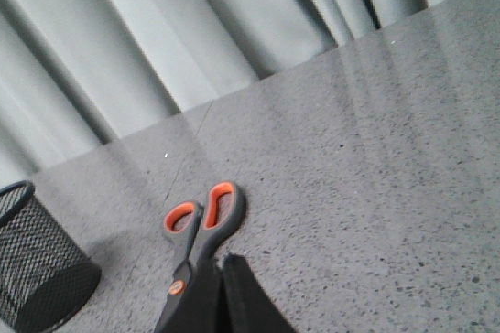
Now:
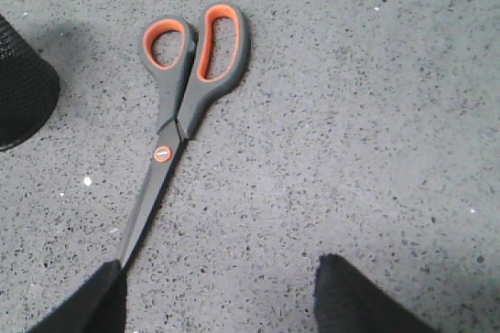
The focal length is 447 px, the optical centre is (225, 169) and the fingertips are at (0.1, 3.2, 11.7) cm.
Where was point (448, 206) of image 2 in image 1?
[431, 250]
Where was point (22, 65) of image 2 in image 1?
[76, 267]
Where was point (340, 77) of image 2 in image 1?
[318, 197]
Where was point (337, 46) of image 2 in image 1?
[312, 181]
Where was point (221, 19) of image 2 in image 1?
[223, 195]
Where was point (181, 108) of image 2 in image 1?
[191, 251]
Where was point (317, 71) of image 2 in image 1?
[299, 200]
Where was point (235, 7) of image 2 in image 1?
[231, 182]
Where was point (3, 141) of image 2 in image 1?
[50, 323]
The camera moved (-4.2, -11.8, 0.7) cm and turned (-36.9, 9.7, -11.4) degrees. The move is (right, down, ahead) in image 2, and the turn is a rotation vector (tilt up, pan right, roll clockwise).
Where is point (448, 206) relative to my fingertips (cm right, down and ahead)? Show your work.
Match in image 1: (431, 250)
Lens distortion: small
With the camera's turn undone = (431, 250) rotated by (36.9, -9.7, 11.4) degrees = (364, -15)
Shift in y = -15 - 206 = -221 px
Pixels from centre = -15 - 169 = -184 px
Depth = (focal length · move down - pixels from centre · move ahead) / shift = (447 · (-11.8) - (-184) · 0.7) / (-221) = (-5274.6 - (-128.8)) / (-221) = -5145.8 / (-221) = 23.3 cm
Right of the camera = (x - centre x) · depth / focal length = (448 - 225) · 23.3 / 447 = 11.6 cm
Down from the camera = (y - centre y) · depth / focal length = (206 - 169) · 23.3 / 447 = 1.9 cm
From the fingertips = (right, down, depth) - fingertips = (11.6, 1.9, 23.3) - (0.1, 3.2, 11.7) = (11.5, -1.3, 11.6) cm
Is that point where the fingertips would close? no
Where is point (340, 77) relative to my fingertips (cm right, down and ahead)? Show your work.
Match in image 1: (318, 197)
Lens distortion: small
With the camera's turn undone = (318, 197) rotated by (36.9, -9.7, 11.4) degrees = (272, -106)
Shift in y = -106 - 77 = -183 px
Pixels from centre = -106 - 169 = -275 px
Depth = (focal length · move down - pixels from centre · move ahead) / shift = (447 · (-11.8) - (-275) · 0.7) / (-183) = (-5274.6 - (-192.5)) / (-183) = -5082.1 / (-183) = 27.8 cm
Right of the camera = (x - centre x) · depth / focal length = (340 - 225) · 27.8 / 447 = 7.2 cm
Down from the camera = (y - centre y) · depth / focal length = (77 - 169) · 27.8 / 447 = -5.7 cm
From the fingertips = (right, down, depth) - fingertips = (7.2, -5.7, 27.8) - (0.1, 3.2, 11.7) = (7.1, -8.9, 16.1) cm
Is that point where the fingertips would close? no
